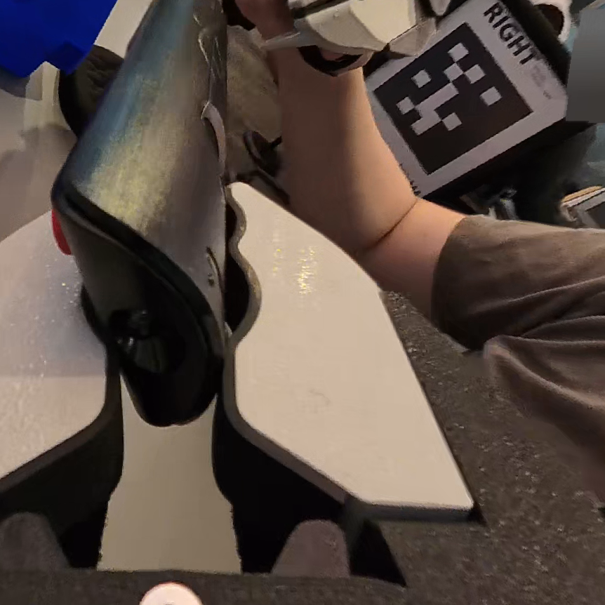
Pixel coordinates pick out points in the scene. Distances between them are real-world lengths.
- distance between pixel column 170, row 89 and pixel column 236, row 161: 42.3 in
- distance between pixel column 371, row 70 and the black remote at pixel column 151, row 120: 33.3 in
- distance between pixel column 368, row 402 and pixel column 268, row 182: 36.0 in
- distance between pixel column 349, row 467 and pixel column 422, row 174: 33.1 in
- depth to the black remote at pixel column 151, row 120: 3.3 in
- depth reading for pixel column 170, row 89: 3.8 in
- pixel column 236, row 161 depth value: 44.6 in
